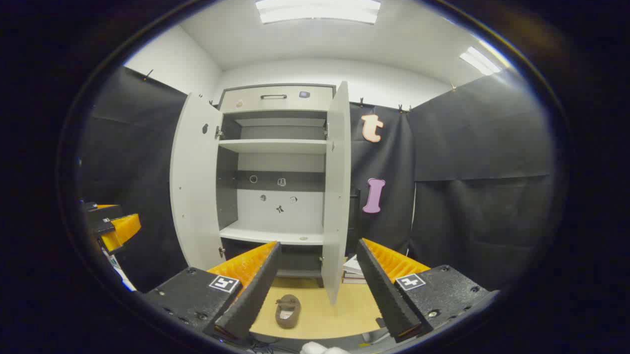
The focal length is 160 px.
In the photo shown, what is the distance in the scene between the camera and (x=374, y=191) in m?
1.153

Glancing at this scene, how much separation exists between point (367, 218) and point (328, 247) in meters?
0.741

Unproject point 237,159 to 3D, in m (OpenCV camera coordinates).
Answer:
(-0.440, -0.116, 0.827)

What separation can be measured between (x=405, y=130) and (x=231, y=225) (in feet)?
4.909

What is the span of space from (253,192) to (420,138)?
51.08 inches

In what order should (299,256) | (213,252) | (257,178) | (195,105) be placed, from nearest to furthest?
(195,105) < (213,252) < (299,256) < (257,178)

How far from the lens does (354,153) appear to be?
46.43 inches

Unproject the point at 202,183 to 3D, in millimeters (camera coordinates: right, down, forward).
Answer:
(-406, 25, 471)

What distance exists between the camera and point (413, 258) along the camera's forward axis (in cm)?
98.7

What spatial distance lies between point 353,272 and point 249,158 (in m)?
0.918

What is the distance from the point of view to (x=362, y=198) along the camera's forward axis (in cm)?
114.9

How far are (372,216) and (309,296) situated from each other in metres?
0.813

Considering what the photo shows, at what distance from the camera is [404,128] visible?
1.177 m

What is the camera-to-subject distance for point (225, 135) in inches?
24.75

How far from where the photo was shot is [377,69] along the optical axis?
1.359 meters

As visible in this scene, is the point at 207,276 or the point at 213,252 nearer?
the point at 207,276

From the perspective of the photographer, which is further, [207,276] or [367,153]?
[367,153]

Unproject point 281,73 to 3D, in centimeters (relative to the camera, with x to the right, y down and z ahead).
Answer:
(-38.1, -136.9, 144.1)

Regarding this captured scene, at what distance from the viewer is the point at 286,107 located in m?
0.602

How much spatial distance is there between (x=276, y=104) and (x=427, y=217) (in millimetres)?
1256

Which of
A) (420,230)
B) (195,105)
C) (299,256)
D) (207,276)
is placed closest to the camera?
(207,276)

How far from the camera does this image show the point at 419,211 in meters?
1.032

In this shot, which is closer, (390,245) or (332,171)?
(332,171)
